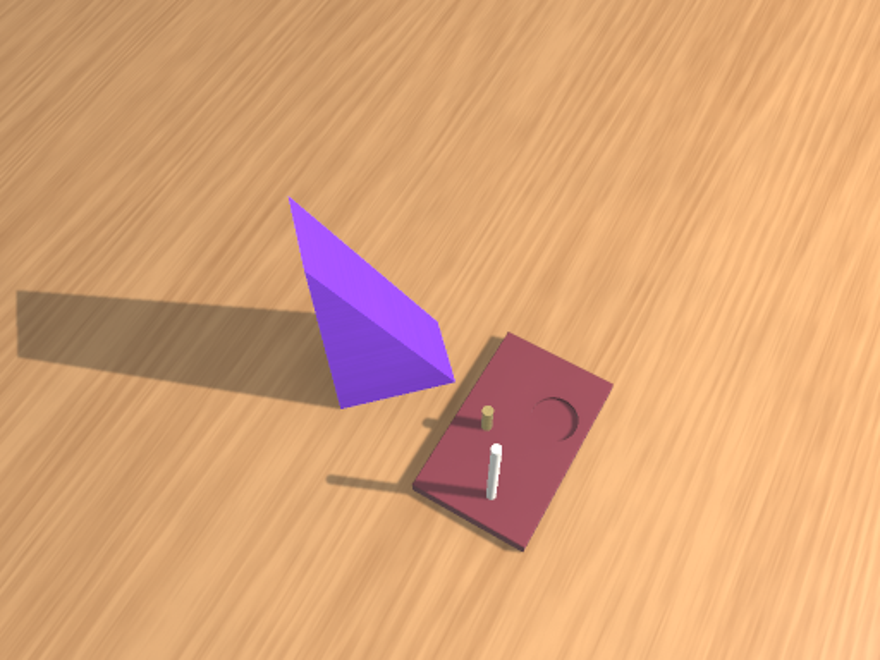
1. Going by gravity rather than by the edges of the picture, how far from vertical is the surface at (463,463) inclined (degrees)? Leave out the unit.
90
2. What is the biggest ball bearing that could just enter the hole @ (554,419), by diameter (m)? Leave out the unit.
0.028
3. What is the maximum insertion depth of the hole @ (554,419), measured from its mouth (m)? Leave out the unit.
0.003
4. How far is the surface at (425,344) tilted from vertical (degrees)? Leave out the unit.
25
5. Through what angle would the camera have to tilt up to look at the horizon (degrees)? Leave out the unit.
60
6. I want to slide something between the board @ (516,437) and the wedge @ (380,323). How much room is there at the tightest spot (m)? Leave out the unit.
0.013
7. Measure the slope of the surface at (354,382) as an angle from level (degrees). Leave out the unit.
90
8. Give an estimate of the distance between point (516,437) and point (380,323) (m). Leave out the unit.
0.110
